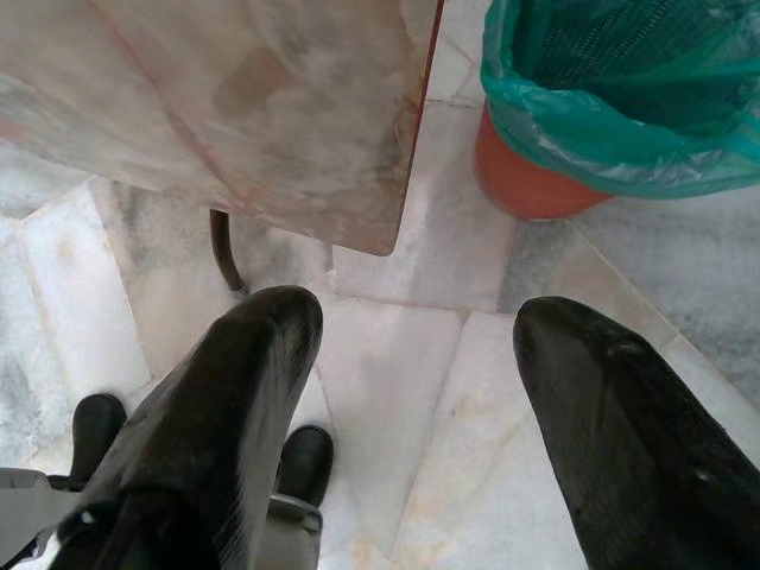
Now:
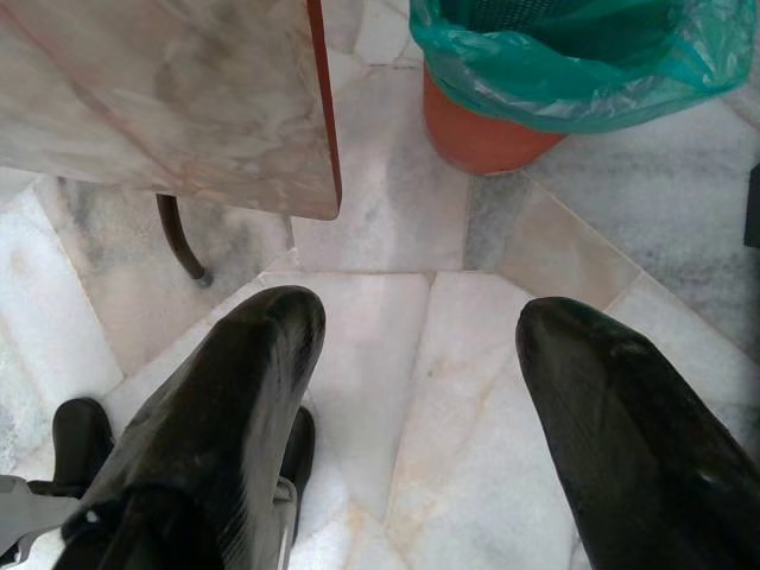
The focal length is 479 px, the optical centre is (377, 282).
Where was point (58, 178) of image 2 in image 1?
[115, 180]
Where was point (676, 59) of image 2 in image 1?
[744, 136]
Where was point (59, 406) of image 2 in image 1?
[82, 399]
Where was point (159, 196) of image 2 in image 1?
[213, 211]
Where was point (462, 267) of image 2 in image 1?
[497, 309]
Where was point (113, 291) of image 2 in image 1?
[151, 292]
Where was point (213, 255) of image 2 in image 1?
[252, 269]
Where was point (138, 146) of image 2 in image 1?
[212, 169]
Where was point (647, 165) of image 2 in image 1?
[694, 228]
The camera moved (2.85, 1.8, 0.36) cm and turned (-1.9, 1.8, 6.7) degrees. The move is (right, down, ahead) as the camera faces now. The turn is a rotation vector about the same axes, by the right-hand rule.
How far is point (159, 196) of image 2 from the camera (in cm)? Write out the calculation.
Same point in image 1: (213, 211)
Lens distortion: small
Without the rotation = (213, 211) rotated by (1.9, -1.8, -6.7) degrees = (187, 215)
Shift in x = 187 - 159 = 28 px
Pixels from centre = 187 - 377 = -190 px
Depth = (focal length * move right - pixels from centre * move ahead) / shift = (479 * 2.85 - (-190) * 0.36) / 28 = (1365.15 - (-68.4)) / 28 = 1433.55 / 28 = 51.2 cm
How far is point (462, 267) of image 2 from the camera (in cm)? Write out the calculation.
Same point in image 1: (497, 309)
Lens distortion: small
Without the rotation = (497, 309) rotated by (1.9, -1.8, -6.7) degrees = (482, 280)
Shift in x = 482 - 462 = 20 px
Pixels from centre = 482 - 377 = 105 px
Depth = (focal length * move right - pixels from centre * move ahead) / shift = (479 * 2.85 - 105 * 0.36) / 20 = (1365.15 - 37.8) / 20 = 1327.35 / 20 = 66.4 cm
